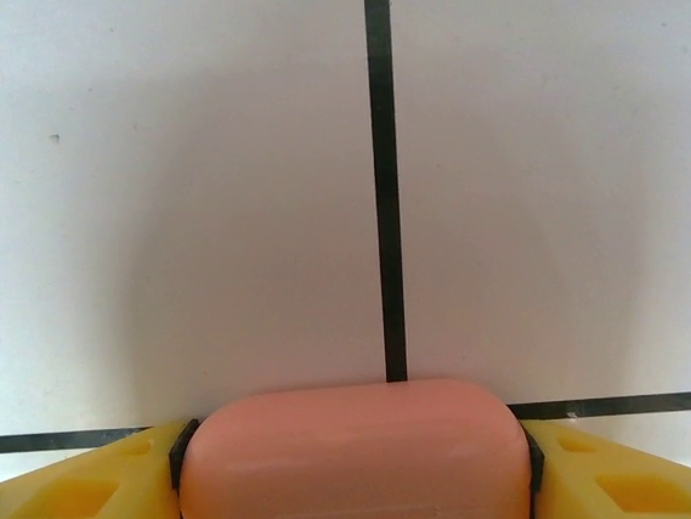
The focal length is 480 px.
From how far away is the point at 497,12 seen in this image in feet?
0.246

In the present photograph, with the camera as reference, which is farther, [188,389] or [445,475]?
[188,389]

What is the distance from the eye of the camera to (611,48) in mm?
76

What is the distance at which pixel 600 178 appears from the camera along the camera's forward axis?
0.266 ft

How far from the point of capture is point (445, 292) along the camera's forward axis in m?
0.086

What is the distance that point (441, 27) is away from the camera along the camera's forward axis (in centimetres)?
7.6

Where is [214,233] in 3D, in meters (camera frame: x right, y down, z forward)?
(-0.023, -0.004, 0.084)

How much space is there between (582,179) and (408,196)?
0.029 m

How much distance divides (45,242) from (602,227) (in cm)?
9.8

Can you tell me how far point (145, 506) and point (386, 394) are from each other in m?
0.041

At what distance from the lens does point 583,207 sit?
0.270ft

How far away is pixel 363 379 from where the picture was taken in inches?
3.55

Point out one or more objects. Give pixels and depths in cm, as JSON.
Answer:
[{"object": "pink case", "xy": [351, 478], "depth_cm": 6.9}]

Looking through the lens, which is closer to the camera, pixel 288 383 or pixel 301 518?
pixel 301 518

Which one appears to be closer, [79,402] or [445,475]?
[445,475]

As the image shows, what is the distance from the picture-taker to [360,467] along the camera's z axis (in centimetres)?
6.9

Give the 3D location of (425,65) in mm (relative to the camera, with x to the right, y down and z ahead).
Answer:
(13, -31, 77)
